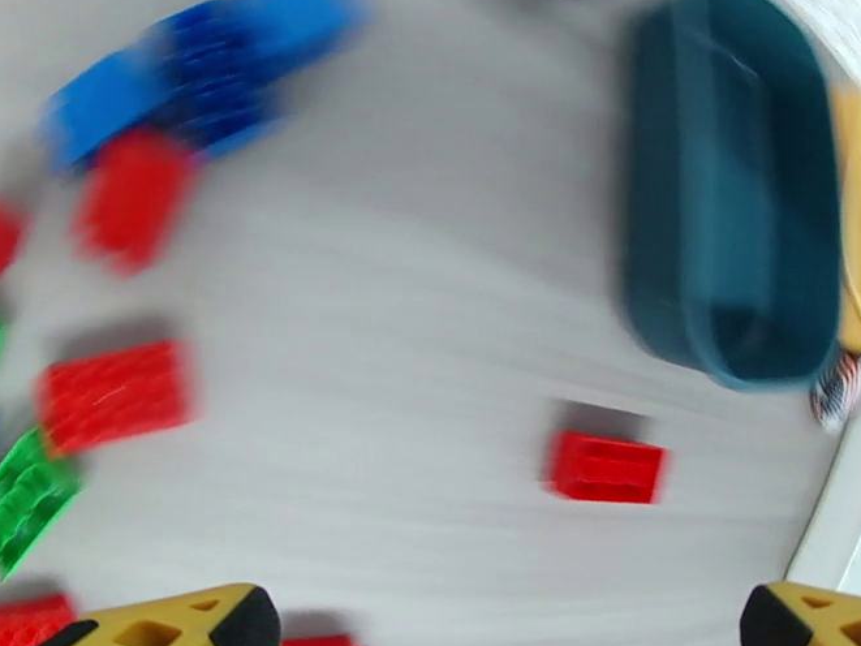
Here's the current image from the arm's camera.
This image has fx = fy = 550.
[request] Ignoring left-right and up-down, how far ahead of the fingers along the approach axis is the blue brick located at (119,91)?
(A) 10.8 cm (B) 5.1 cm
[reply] A
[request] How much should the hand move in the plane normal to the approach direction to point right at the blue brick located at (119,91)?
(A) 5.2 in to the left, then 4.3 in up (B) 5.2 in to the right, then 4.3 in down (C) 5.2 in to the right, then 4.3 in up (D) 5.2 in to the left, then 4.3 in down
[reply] A
